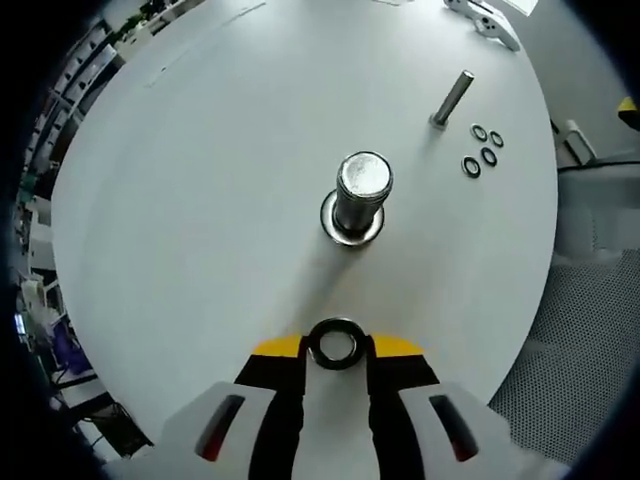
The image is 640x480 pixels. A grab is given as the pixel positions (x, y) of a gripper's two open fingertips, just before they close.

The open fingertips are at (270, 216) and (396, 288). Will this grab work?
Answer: No

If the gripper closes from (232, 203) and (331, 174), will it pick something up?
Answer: No

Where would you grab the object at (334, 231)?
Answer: [[332, 172], [388, 230]]

